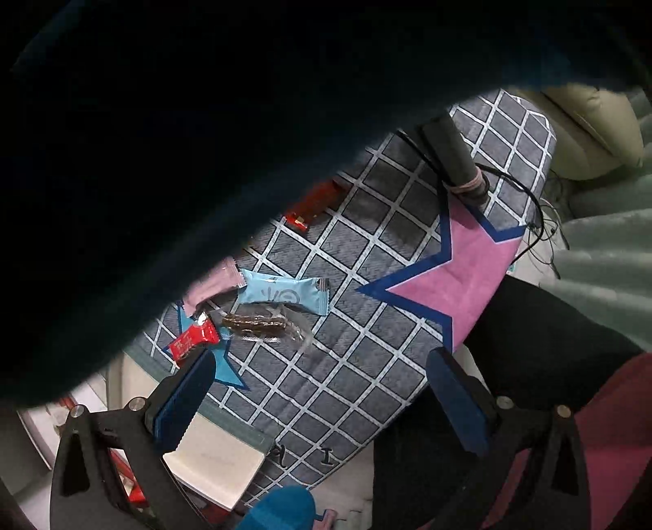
Question: How far is pixel (402, 386) to pixel (395, 353) (centimetres)? Answer in a sentence.
Answer: I'd say 4.2 cm.

Question: Distance of pixel (375, 213) from the lens (centimetres)? Answer in a sentence.
Answer: Pixel (375, 213) sits about 23.5 cm away.

Question: How far back from the lens is pixel (369, 342) (centimetres)? Tell me briefly.
Answer: Looks like 24.6 cm.

Question: Estimate the camera's range to pixel (402, 386). Report lengths in centimetres. Answer in a sentence.
Answer: I'd say 24.4 cm.

Question: What is the depth value of pixel (295, 215) (centimetres)? Tell me briefly.
Answer: 23.5 cm from the camera.

